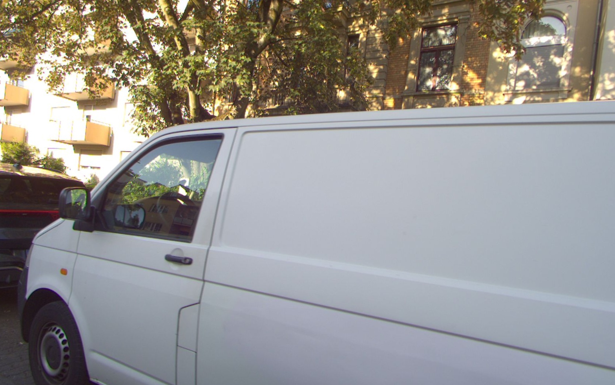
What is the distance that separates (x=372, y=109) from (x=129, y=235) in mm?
1583

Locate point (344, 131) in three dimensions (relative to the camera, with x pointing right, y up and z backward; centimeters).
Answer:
(17, 27, -181)

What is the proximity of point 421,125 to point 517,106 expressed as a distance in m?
0.34

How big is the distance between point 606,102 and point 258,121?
1.55 metres

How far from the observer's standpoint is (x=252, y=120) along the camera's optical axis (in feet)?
6.69

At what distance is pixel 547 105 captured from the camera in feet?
4.34

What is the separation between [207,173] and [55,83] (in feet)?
39.0

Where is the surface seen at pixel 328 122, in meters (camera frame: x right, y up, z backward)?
(0.09, 0.29, -1.72)

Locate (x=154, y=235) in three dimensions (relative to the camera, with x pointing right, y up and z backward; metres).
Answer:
(-1.02, -0.28, -2.53)

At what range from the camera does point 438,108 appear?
1494mm

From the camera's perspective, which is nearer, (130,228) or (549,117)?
(549,117)

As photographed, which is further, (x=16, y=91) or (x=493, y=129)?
(x=16, y=91)

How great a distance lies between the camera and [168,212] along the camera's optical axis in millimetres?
2502

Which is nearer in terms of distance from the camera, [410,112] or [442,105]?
[442,105]

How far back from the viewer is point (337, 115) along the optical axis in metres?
1.95

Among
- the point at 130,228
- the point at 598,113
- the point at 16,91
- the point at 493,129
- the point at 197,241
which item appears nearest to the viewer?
the point at 598,113

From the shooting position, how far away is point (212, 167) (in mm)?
1995

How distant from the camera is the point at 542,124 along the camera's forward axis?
1.34 metres

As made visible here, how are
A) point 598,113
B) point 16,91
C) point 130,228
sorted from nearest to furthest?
point 598,113 → point 130,228 → point 16,91

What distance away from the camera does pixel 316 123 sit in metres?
1.74

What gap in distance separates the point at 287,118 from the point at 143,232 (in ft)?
3.93

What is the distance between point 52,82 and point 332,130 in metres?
12.4

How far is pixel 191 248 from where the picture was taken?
9.02ft
